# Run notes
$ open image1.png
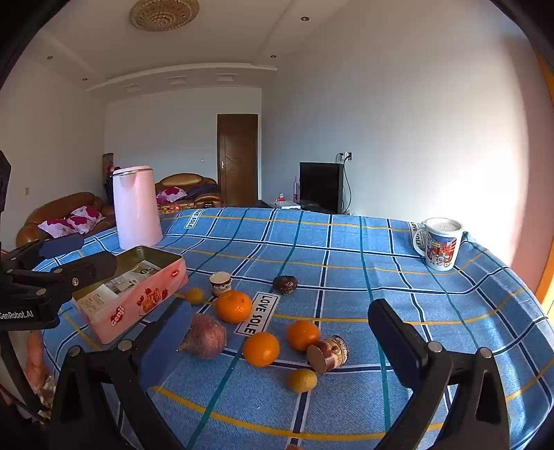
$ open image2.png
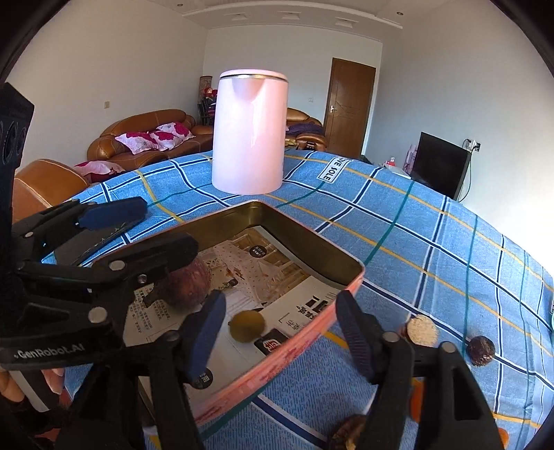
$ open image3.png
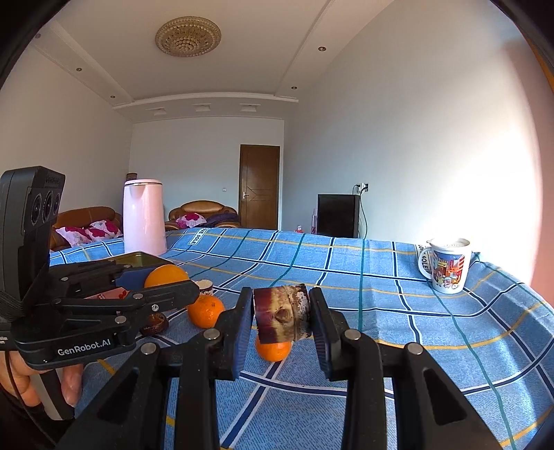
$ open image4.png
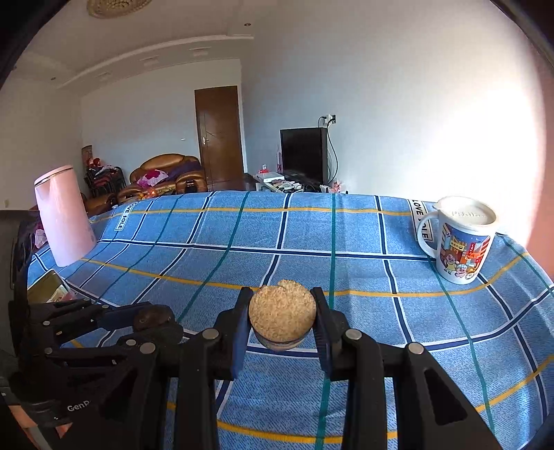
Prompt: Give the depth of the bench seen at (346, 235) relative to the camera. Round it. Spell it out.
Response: Thirty-one centimetres

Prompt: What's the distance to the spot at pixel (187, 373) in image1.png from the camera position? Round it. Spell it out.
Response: Seventeen centimetres

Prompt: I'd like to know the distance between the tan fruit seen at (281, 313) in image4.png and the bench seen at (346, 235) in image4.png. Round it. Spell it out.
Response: Twenty-four centimetres

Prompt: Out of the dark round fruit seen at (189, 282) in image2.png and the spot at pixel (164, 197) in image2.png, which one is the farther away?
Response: The spot at pixel (164, 197) in image2.png

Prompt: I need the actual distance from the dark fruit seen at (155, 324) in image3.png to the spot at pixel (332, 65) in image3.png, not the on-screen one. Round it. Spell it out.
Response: Three hundred six centimetres

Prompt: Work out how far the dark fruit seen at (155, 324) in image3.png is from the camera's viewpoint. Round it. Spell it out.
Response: Twenty centimetres

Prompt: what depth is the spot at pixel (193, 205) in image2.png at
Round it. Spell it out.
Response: Thirty-one centimetres

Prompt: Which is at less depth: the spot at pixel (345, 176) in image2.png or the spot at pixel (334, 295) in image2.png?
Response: The spot at pixel (334, 295) in image2.png

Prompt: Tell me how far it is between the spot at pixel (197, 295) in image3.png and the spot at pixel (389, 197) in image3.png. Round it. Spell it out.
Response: One hundred sixty-three centimetres

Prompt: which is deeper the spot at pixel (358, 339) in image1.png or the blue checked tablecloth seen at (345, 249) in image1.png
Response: The blue checked tablecloth seen at (345, 249) in image1.png

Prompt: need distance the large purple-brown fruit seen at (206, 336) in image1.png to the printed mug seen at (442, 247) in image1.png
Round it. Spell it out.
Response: Forty-five centimetres

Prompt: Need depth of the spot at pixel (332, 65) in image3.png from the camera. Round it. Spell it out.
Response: Two hundred one centimetres

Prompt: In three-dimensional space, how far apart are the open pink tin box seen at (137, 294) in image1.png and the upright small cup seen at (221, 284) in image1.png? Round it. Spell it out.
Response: Thirteen centimetres

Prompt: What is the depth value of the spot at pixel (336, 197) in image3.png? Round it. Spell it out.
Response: One hundred ninety-five centimetres

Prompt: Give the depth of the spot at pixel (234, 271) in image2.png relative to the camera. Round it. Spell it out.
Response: Twenty-one centimetres

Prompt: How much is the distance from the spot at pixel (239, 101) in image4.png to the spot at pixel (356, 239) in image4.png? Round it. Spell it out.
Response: Four hundred fifty-five centimetres

